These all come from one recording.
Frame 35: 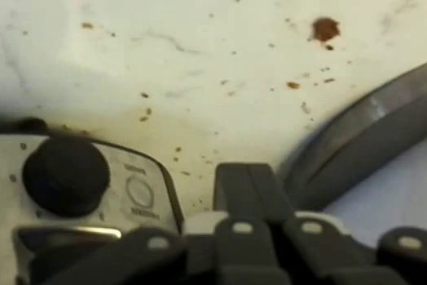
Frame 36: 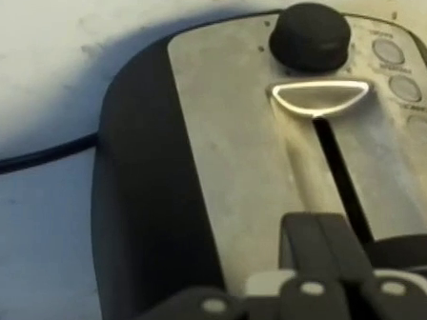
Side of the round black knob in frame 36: right.
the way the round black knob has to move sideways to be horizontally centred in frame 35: right.
